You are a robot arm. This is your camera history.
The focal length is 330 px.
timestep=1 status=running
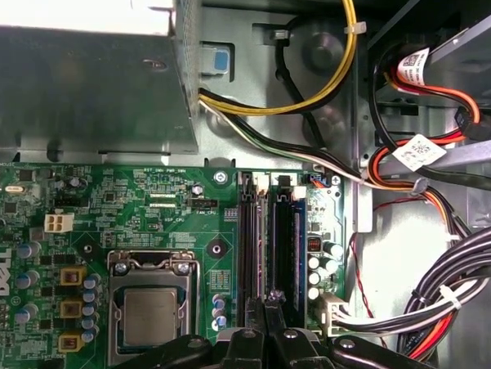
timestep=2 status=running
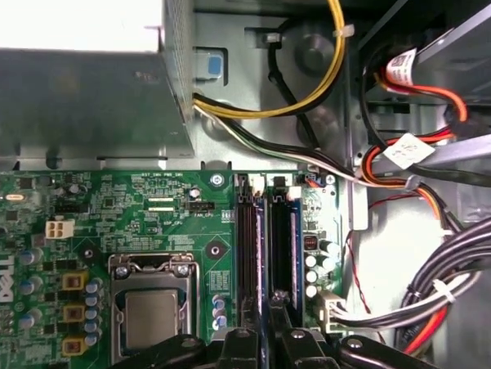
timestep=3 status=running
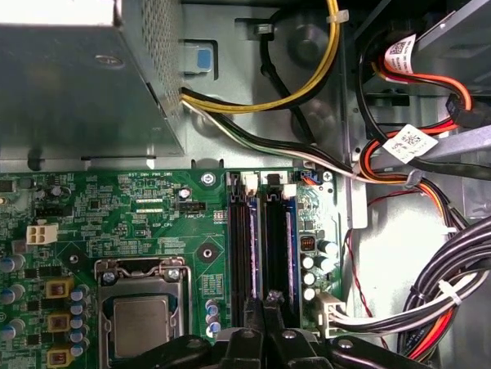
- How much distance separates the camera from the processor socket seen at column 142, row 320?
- 7.0 in.
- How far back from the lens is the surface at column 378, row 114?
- 8.4 in.
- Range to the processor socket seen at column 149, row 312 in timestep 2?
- 7.4 in.
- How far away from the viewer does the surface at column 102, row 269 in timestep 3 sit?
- 7.1 in.
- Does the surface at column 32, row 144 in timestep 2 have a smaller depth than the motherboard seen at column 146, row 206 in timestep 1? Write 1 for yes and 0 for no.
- 1
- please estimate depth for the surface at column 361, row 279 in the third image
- 8.4 in.
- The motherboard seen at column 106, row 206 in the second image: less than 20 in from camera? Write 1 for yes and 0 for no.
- 1
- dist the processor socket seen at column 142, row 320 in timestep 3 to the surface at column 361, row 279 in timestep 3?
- 5.5 in.
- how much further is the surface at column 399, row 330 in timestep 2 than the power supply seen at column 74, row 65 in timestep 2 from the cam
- 4.0 in.
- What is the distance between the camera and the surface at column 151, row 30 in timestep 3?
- 3.3 in.
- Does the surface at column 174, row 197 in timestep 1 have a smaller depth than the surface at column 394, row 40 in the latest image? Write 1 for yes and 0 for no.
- 0
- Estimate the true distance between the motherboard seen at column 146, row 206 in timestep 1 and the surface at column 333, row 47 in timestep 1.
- 6.4 in.
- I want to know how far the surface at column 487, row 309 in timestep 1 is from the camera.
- 9.2 in.
